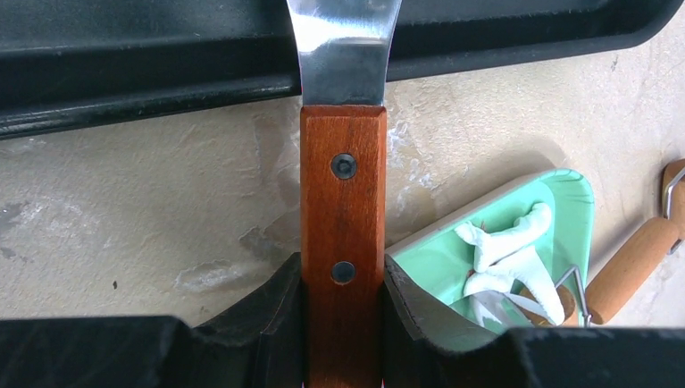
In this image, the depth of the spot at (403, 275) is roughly 11.4 cm.
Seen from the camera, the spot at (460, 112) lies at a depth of 16.9 cm.
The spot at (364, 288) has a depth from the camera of 10.6 cm.
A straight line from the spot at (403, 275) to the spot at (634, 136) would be 21.9 cm long.
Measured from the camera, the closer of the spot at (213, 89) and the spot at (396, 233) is the spot at (213, 89).
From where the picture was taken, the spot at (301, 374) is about 11.0 cm away.
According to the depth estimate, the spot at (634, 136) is 24.1 cm from the camera.
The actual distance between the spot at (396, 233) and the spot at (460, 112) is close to 6.1 cm.
